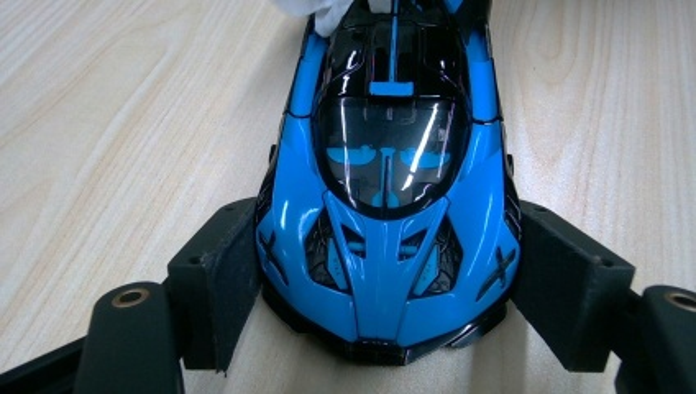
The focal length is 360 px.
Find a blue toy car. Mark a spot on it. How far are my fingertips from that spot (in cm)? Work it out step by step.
Where the fingertips would meet: at (378, 220), depth ≈ 11.4 cm
Blue toy car: at (388, 230), depth ≈ 7.8 cm
Ahead = object depth - fingertip depth = 7.8 - 11.4 = -3.6 cm
Right of the fingertips ≈ -0.1 cm
Down from the fingertips ≈ 0.0 cm
Distance = √(ahead² + right² + down²) = √((-3.6)² + (-0.1)² + 0.0²) = 3.6 cm
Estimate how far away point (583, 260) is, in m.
0.064
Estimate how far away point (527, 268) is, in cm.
7.9
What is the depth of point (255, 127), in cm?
13.5
